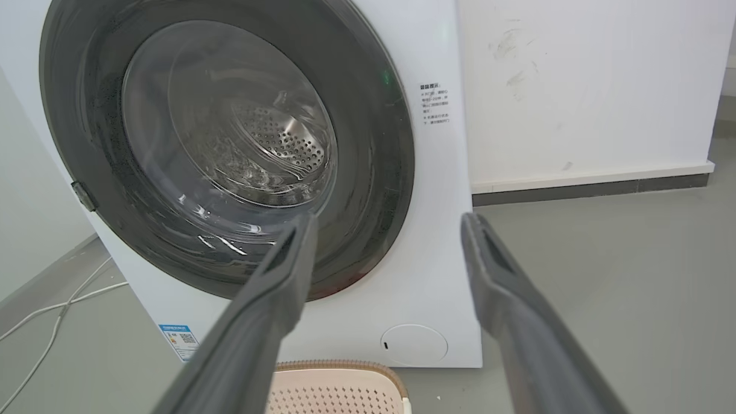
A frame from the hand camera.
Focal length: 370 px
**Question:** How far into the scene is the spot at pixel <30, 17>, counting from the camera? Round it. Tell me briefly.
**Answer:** Measured from the camera, the spot at pixel <30, 17> is 45 cm away.

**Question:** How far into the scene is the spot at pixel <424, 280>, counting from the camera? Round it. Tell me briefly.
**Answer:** Measured from the camera, the spot at pixel <424, 280> is 55 cm away.

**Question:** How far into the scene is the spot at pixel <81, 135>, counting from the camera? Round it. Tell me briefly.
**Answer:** Measured from the camera, the spot at pixel <81, 135> is 50 cm away.

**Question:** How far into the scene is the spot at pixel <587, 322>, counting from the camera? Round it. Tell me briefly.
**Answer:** Measured from the camera, the spot at pixel <587, 322> is 70 cm away.

